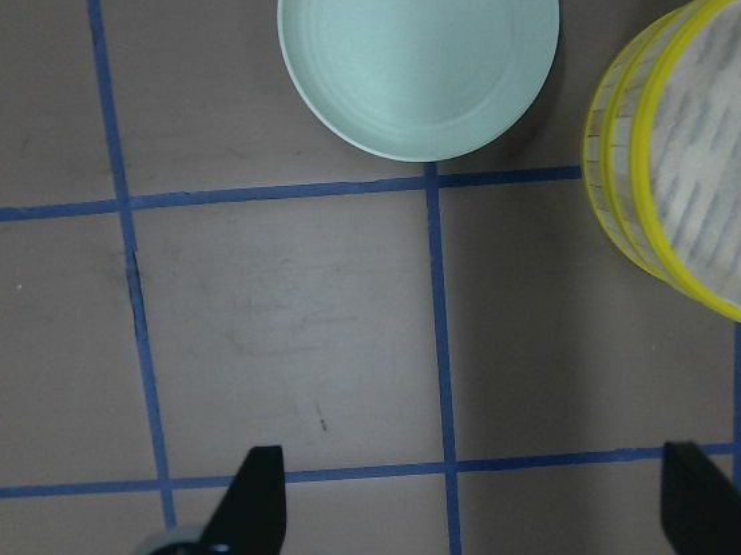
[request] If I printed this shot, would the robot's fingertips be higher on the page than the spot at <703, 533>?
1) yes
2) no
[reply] 1) yes
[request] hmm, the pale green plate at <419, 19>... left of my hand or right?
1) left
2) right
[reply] 1) left
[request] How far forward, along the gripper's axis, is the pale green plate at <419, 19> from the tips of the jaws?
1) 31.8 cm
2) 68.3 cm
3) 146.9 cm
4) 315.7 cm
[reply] 1) 31.8 cm
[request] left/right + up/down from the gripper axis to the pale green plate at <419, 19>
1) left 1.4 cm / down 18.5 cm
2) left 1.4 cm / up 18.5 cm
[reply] 2) left 1.4 cm / up 18.5 cm
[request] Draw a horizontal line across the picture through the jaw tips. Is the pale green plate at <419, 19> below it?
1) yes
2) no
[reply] 2) no
